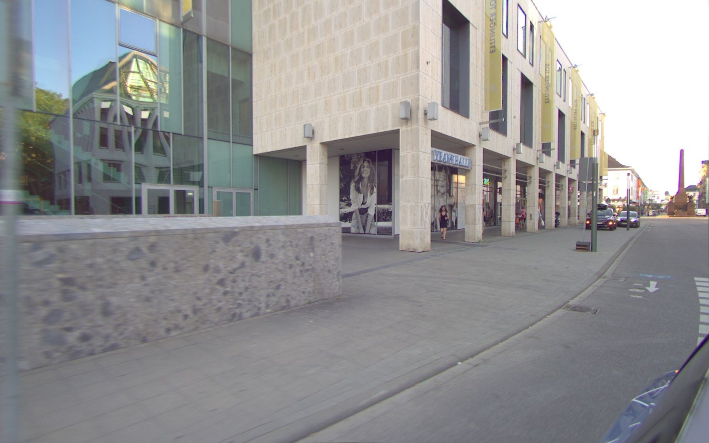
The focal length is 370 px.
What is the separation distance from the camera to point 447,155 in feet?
46.8

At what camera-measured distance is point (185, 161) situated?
2396cm

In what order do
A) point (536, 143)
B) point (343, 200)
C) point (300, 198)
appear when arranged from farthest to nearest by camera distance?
point (536, 143)
point (300, 198)
point (343, 200)

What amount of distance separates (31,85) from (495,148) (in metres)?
18.3

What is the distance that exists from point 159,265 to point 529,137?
78.7 ft

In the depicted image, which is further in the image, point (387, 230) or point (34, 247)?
point (387, 230)

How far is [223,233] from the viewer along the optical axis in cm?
485

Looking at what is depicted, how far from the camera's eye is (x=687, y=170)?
2514 inches

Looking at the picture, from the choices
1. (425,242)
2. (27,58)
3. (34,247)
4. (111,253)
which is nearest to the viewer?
(27,58)

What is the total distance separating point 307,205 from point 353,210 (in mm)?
3403

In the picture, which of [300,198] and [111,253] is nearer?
[111,253]

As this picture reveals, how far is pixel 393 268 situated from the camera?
926 cm

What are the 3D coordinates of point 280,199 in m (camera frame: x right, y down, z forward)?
(-3.86, -0.97, 20.37)

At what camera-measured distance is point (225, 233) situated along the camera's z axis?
16.0ft

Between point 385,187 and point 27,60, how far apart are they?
15817 millimetres

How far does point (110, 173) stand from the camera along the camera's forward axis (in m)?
38.2

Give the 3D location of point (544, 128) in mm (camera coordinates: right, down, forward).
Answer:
(12706, -5570, 23914)

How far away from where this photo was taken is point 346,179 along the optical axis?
63.2 feet

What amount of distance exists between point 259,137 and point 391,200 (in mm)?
7345

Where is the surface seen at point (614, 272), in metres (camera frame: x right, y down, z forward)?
(6.76, 1.36, 9.37)

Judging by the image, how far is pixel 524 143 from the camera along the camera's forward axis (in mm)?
21657

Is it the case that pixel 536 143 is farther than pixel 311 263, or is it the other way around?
pixel 536 143

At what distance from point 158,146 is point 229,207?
97.2ft
